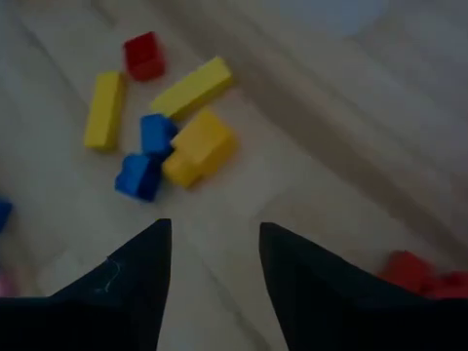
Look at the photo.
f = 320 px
- Tell me if the yellow block located at (102, 121) would slide into a 4 centimetres opening without touching the sides. Format: JSON
- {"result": true}
